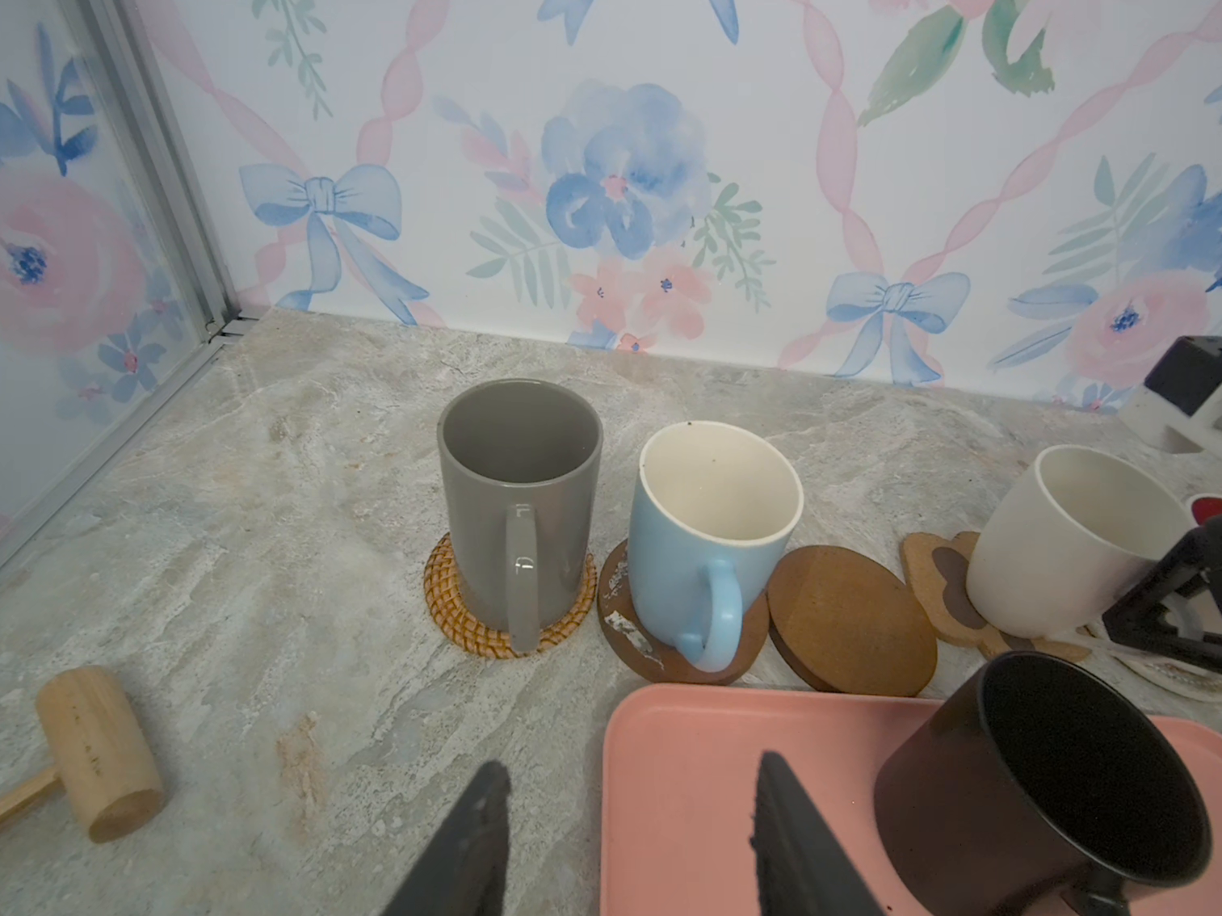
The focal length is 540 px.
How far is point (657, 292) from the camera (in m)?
0.558
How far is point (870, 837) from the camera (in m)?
0.268
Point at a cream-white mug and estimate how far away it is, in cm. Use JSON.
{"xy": [1051, 576], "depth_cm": 31.3}
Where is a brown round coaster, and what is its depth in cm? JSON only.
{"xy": [853, 633], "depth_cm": 34.2}
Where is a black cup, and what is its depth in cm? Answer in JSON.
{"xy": [1035, 731], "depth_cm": 25.3}
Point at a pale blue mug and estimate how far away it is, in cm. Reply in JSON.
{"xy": [718, 489], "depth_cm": 31.4}
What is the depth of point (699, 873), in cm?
24.8
